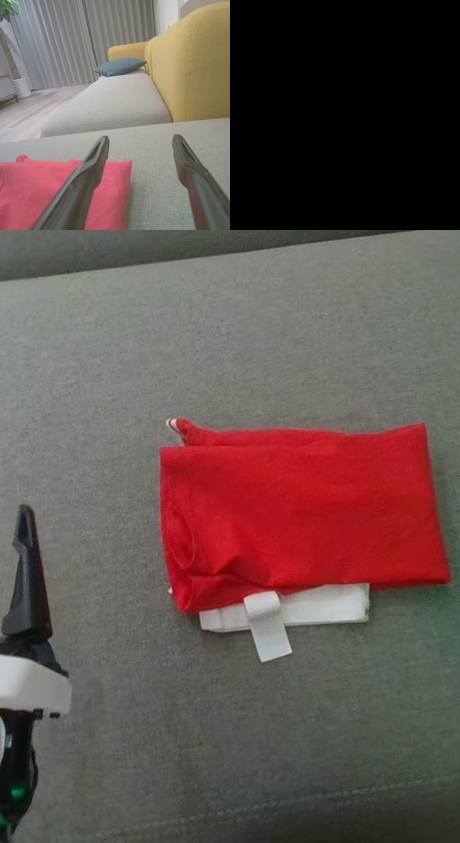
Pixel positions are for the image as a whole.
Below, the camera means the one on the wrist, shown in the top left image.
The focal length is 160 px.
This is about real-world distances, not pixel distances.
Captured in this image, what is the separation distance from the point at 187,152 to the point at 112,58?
299.9 centimetres

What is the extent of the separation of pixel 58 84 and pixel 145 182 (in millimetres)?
4149

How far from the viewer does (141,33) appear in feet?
11.301

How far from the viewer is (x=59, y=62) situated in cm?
386.3

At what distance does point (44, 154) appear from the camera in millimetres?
381

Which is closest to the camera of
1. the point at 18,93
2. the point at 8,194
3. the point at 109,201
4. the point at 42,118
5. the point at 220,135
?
the point at 109,201

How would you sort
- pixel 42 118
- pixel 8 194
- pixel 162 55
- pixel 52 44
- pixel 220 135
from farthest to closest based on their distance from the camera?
pixel 52 44 → pixel 42 118 → pixel 162 55 → pixel 220 135 → pixel 8 194

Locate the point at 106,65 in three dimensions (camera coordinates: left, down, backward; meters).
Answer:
(0.092, -0.557, -1.855)

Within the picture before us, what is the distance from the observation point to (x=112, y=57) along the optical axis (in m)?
2.901

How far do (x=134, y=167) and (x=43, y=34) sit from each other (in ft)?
13.565

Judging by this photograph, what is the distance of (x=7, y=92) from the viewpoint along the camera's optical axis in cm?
290.6

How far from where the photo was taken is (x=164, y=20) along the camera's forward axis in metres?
2.245

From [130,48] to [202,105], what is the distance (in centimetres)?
251.0

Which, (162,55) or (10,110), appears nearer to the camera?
(162,55)

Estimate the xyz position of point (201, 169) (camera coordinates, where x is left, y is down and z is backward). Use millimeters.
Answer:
(-43, 27, -71)

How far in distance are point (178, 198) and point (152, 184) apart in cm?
4.2

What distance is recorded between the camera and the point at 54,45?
146.73 inches

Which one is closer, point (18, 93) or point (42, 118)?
point (42, 118)

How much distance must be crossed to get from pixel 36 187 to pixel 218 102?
53.7cm

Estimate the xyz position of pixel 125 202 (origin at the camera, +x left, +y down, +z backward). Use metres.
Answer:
(-0.012, 0.107, -0.183)

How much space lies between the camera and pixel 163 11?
7.442ft

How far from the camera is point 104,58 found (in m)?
3.732

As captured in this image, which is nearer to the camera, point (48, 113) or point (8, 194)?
point (8, 194)
